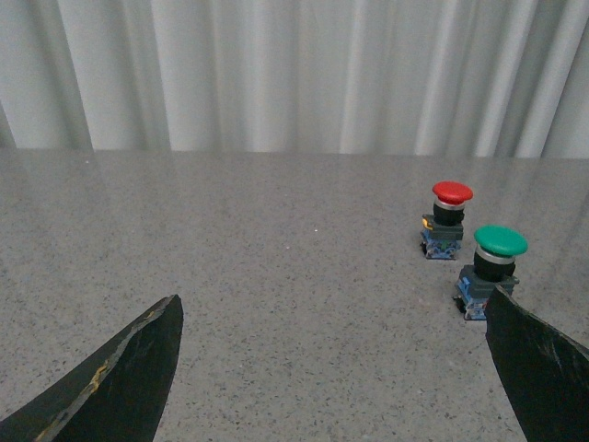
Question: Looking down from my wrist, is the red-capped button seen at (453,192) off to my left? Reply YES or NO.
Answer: NO

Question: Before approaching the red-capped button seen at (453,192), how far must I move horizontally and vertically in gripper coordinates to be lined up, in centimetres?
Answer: 14.6 centimetres right, 8.0 centimetres down

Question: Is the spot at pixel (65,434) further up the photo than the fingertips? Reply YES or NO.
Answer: NO

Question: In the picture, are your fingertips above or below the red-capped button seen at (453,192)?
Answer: below

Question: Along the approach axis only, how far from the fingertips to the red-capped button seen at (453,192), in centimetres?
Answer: about 24.7 centimetres

